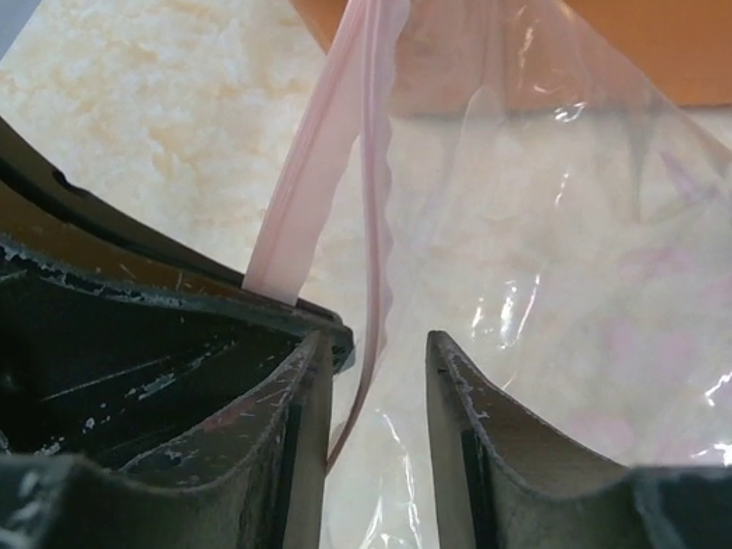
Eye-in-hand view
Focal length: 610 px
### Which has the lower depth value, the spot at pixel column 659, row 207 or the spot at pixel column 508, row 401? Answer in JSON.
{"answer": "spot at pixel column 508, row 401"}

### distance from the spot at pixel column 235, row 126 to the spot at pixel column 456, row 331? (Unit: millimeters) Answer in JSON.
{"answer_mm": 228}

### Is it the spot at pixel column 34, row 247 or the spot at pixel column 456, row 331 that's closer to the camera? Answer in JSON.
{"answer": "spot at pixel column 34, row 247"}

